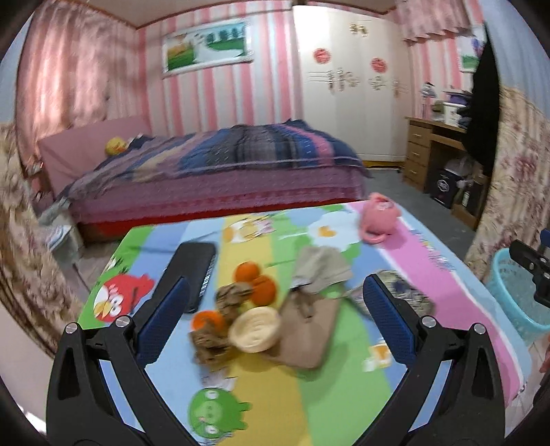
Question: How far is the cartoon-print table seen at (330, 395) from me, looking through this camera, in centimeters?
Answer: 15.6 centimeters

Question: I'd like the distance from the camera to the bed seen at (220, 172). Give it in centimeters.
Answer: 106.2 centimeters

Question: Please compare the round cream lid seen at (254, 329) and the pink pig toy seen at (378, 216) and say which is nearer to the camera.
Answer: The round cream lid

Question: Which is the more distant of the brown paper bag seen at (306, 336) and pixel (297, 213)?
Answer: Pixel (297, 213)

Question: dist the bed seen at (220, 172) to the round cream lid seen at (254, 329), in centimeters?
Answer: 95.8 centimeters

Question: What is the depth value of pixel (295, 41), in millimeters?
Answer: 2049 millimeters

